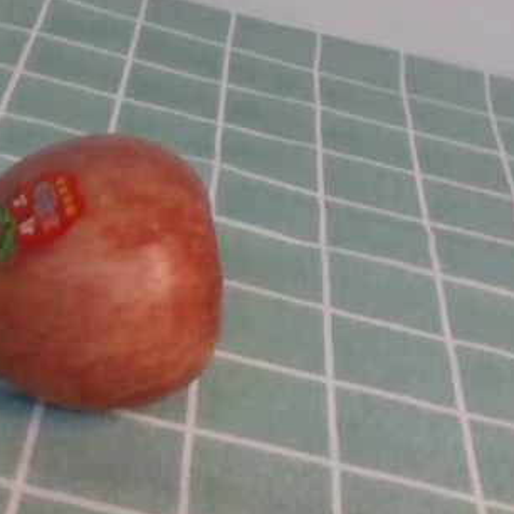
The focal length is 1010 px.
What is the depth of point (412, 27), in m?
0.58
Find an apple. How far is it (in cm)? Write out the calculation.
Location: (88, 277)
Endpoints: (73, 138), (99, 409)
Size in pixels = sqrt((99 - 73)^2 + (409 - 138)^2) = 272 px
Real size ≈ 8.4 cm
Distance = focal length * real size / size in pixels = 1010 * 8.4 / 272 = 31.2 cm
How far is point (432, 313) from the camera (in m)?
0.42
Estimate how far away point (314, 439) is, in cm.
35.8
